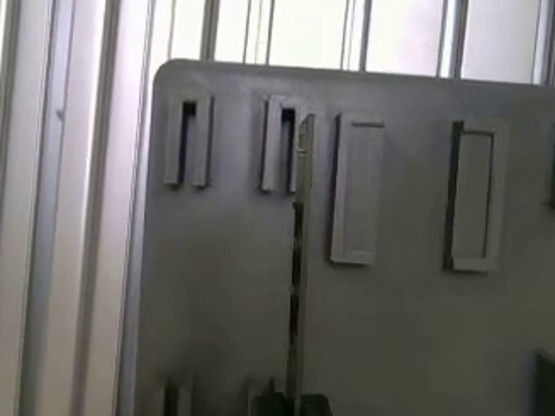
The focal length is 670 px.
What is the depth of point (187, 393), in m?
0.25
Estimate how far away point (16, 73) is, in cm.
27.0
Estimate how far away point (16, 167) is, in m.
0.27
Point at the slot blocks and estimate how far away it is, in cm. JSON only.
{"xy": [357, 187], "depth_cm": 25.8}
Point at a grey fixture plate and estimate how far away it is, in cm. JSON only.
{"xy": [413, 320], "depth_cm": 26.7}
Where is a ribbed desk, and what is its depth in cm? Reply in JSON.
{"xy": [2, 238], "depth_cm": 27.1}
